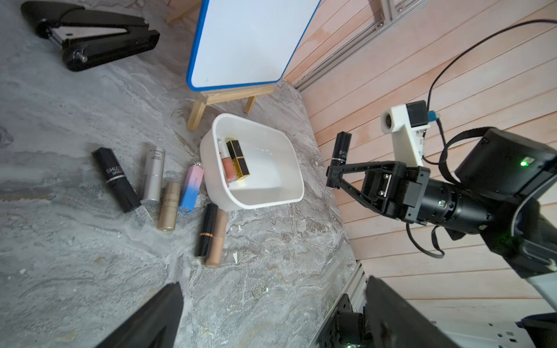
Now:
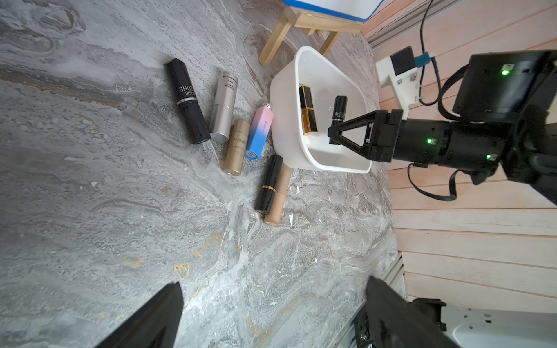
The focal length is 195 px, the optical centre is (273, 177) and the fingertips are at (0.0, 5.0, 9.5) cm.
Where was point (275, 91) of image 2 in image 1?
[203, 151]
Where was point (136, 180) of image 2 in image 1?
[67, 258]
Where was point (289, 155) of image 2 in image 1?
[222, 202]
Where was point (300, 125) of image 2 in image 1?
[222, 178]
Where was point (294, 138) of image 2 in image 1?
[221, 188]
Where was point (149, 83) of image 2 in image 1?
[78, 170]
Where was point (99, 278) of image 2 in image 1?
out of view
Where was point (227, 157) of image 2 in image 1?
[160, 217]
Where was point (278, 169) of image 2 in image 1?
[214, 216]
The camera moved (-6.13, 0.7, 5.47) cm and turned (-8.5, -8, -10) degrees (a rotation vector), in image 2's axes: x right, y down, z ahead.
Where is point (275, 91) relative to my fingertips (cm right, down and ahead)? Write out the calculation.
Same point in image 1: (203, 151)
Lens distortion: small
Without the rotation = (203, 151) rotated by (8.5, 8, 10) degrees = (238, 113)
Shift in x = 238 − 275 = -37 px
Pixels from centre = 238 − 273 = -35 px
Depth = (focal length × move right − pixels from centre × move ahead) / shift = (195 × (-6.13) − (-35) × 5.47) / (-37) = (-1195.35 − (-191.45)) / (-37) = -1003.9 / (-37) = 27.1 cm
Right of the camera ≈ 0.3 cm
Down from the camera ≈ -11.2 cm
From the fingertips = (right, down, depth) − fingertips = (0.3, -11.2, 27.1) − (0.0, 5.0, 9.5) = (0.3, -16.2, 17.6) cm
Between the fingers? no
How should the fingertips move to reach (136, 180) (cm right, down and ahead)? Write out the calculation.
Same point in image 1: (67, 258)
Lens distortion: small
Without the rotation = (67, 258) rotated by (8.5, 8, 10) degrees = (116, 190)
Shift in x = 116 − 136 = -20 px
Pixels from centre = 116 − 273 = -157 px
Depth = (focal length × move right − pixels from centre × move ahead) / shift = (195 × (-6.13) − (-157) × 5.47) / (-20) = (-1195.35 − (-858.79)) / (-20) = -336.56 / (-20) = 16.8 cm
Right of the camera = (x − centre x) × depth / focal length = (136 − 273) × 16.8 / 195 = -11.8 cm
Down from the camera = (y − centre y) × depth / focal length = (180 − 177) × 16.8 / 195 = 0.3 cm
From the fingertips = (right, down, depth) − fingertips = (-11.8, 0.3, 16.8) − (0.0, 5.0, 9.5) = (-11.8, -4.7, 7.3) cm
Between the fingers? no
